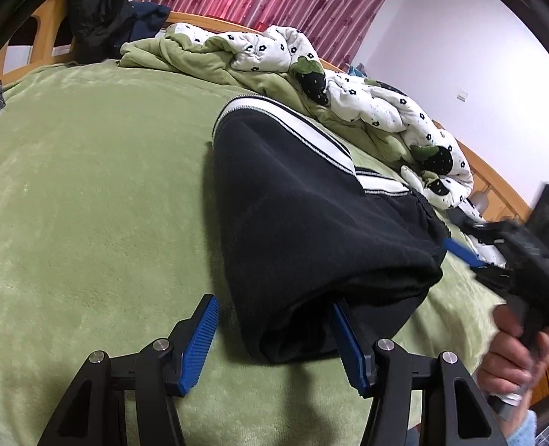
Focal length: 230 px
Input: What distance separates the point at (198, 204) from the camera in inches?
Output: 7.6 inches
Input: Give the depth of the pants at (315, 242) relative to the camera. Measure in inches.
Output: 4.4 inches
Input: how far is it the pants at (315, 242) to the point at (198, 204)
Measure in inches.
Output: 4.8 inches
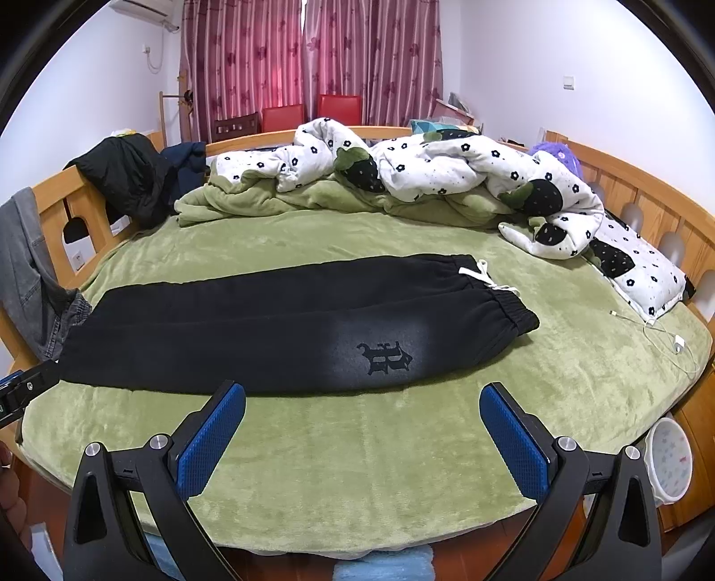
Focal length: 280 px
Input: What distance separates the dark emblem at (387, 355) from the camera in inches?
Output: 14.7 inches
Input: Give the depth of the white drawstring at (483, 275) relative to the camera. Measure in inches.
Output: 19.6 inches
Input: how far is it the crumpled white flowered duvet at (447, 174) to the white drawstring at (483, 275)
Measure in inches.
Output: 14.0 inches
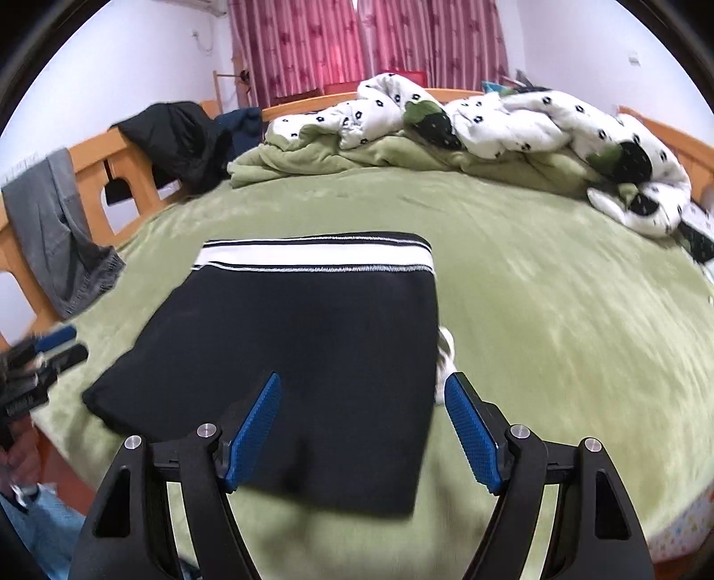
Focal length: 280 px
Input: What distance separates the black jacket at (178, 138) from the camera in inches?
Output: 26.4 inches
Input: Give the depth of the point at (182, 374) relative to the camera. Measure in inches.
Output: 7.5 inches
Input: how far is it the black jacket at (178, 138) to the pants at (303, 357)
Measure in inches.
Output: 38.6 inches
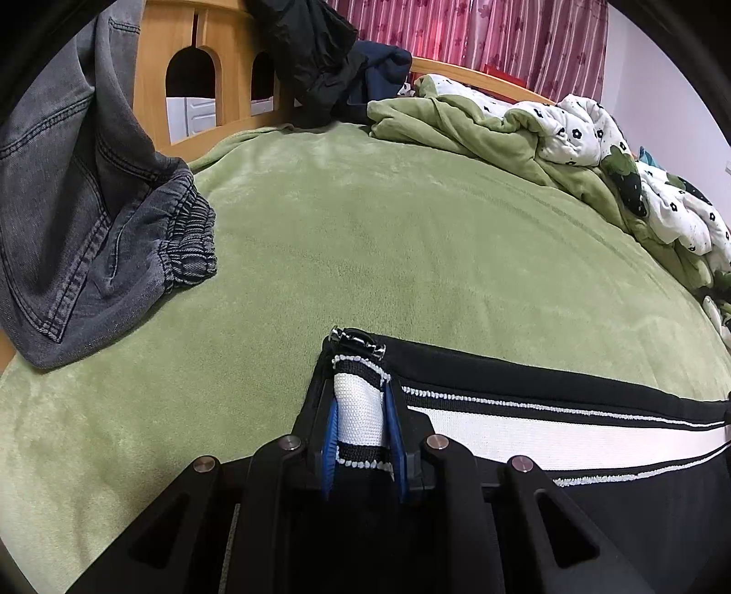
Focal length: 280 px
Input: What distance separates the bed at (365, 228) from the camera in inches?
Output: 9.7 inches
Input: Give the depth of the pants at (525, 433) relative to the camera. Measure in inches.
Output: 4.7 inches
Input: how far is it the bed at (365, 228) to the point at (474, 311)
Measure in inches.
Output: 4.9 inches
